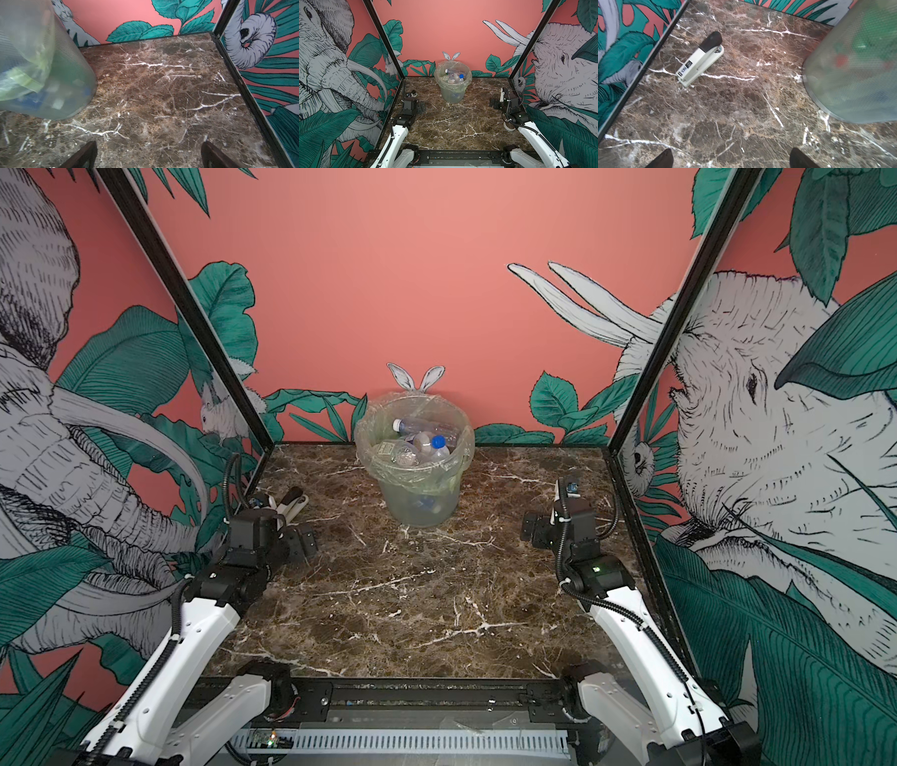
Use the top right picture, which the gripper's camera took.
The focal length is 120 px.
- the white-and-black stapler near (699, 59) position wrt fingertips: left 7.0 centimeters; up 1.4 centimeters; forward 22.3 centimeters
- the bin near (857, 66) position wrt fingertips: right 23.2 centimeters; up 2.1 centimeters; forward 14.2 centimeters
